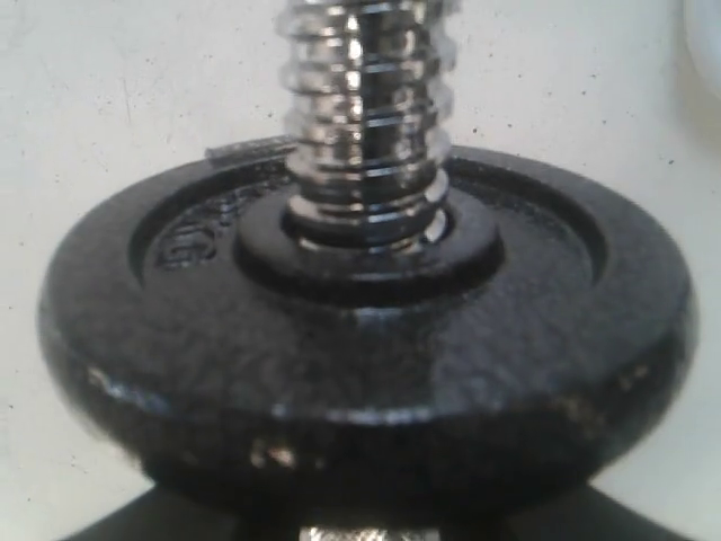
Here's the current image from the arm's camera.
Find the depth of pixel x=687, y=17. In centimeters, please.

roughly 16.0 centimeters

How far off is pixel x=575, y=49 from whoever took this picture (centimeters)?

roughly 16.9 centimeters

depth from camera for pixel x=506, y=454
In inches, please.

roughly 2.4 inches

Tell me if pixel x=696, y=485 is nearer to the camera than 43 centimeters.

yes

